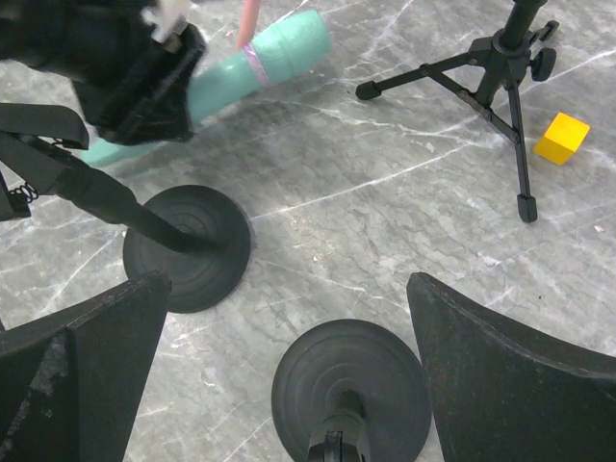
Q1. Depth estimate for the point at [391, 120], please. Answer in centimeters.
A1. 36.8

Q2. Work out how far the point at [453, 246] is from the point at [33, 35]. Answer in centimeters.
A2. 30.6

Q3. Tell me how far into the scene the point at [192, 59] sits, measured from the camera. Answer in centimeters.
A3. 26.7

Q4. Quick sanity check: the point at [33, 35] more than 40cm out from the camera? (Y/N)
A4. N

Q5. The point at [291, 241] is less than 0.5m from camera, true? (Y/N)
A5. Y

